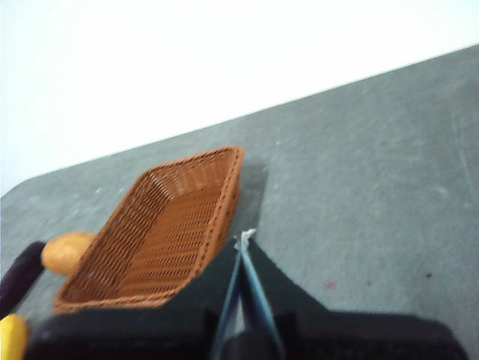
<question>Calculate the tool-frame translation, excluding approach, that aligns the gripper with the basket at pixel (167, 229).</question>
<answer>4.5 in left, then 6.9 in down</answer>
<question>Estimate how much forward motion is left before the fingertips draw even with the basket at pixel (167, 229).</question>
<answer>roughly 12.7 in</answer>
